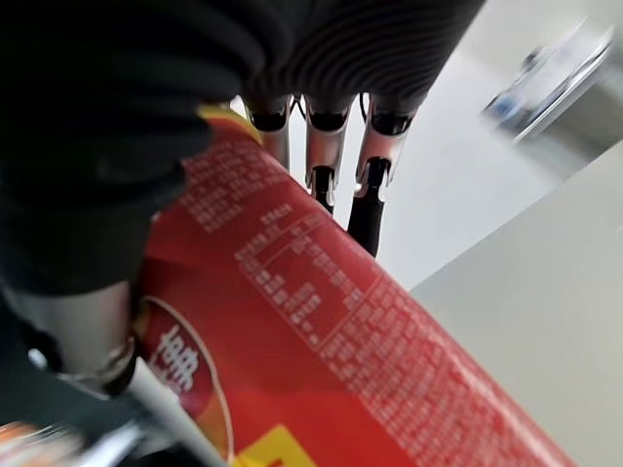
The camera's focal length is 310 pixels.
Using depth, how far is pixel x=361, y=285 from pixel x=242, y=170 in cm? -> roughly 4.8 cm
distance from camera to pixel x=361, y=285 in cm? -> Depth: 8.4 cm.
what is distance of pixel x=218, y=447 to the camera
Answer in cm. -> I'd say 7.2 cm.
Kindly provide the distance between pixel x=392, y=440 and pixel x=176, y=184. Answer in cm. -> My estimate is 7.2 cm.
